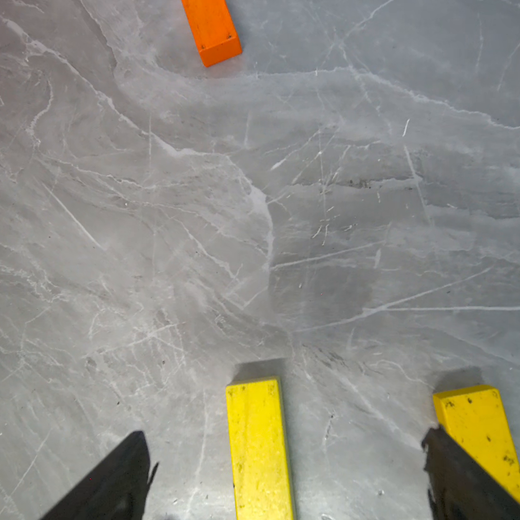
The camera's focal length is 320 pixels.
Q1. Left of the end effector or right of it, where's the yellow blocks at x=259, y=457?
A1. left

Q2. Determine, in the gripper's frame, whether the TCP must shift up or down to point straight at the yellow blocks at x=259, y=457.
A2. down

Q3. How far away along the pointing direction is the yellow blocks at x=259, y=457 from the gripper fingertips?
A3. 46 millimeters

